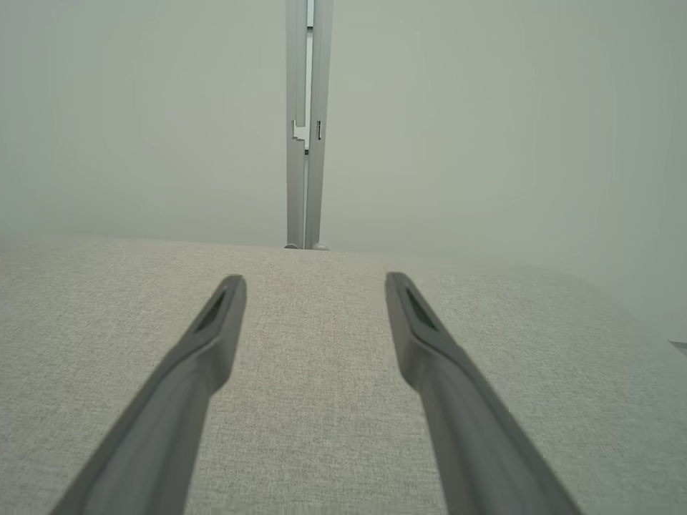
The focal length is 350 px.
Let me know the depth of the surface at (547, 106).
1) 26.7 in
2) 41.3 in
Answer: 1)
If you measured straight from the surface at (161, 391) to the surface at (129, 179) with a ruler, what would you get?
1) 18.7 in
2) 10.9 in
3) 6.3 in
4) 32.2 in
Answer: 4)
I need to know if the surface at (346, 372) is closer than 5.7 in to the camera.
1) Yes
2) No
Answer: 2)
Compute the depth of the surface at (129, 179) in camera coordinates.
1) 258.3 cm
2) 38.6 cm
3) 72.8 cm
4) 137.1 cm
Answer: 3)
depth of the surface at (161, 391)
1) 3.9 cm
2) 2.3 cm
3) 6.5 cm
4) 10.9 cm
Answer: 3)
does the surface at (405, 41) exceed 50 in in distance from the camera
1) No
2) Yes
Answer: 1)
